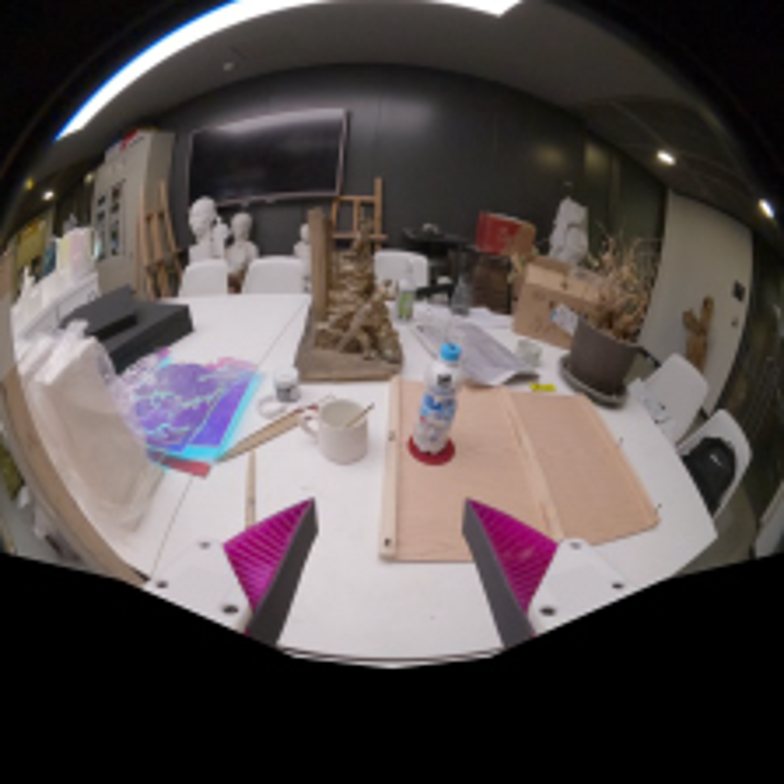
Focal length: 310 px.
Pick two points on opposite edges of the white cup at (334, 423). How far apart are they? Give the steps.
True size ~ 10.7 cm
Endpoints: (334, 400), (334, 460)
Size in pixels = 460 - 400 = 60 px
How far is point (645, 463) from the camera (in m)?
0.56
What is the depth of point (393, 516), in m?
0.42
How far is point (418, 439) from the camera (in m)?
0.54
